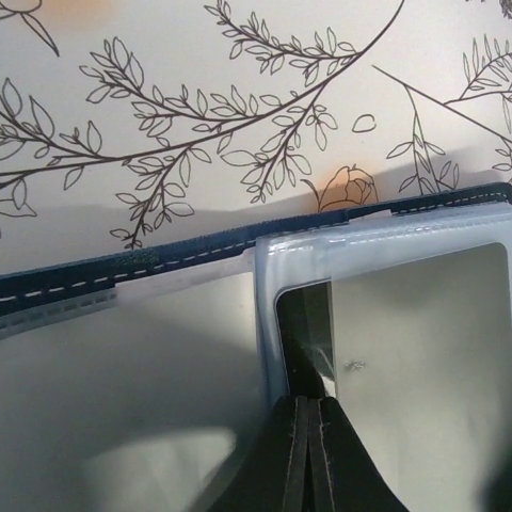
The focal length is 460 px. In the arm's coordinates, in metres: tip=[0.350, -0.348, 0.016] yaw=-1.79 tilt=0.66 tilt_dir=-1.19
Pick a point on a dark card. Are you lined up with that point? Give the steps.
Dark card: pixel (313, 341)
Going straight down, the gripper lands at: (292, 409)
Offset right in the picture ≈ 0.000 m
Offset up in the picture ≈ 0.016 m
Picture right, in the arm's axes = (cos(yaw), sin(yaw)) = (cos(-1.79), sin(-1.79)) = (-0.217, -0.976)
Picture up, in the arm's axes = (-sin(yaw), cos(yaw)) = (0.976, -0.217)
Move = offset right · picture right + offset up · picture up = 0.000 · (-0.217, -0.976) + 0.016 · (0.976, -0.217) = (0.016, -0.003) m
Target = tip + move = (0.350, -0.348) + (0.016, -0.003) = (0.366, -0.351) m
Length of the move = √(0.016² + (-0.003)²) = 0.016 m
Lined up (within 0.02 m)? 0.016 < 0.02, so yes
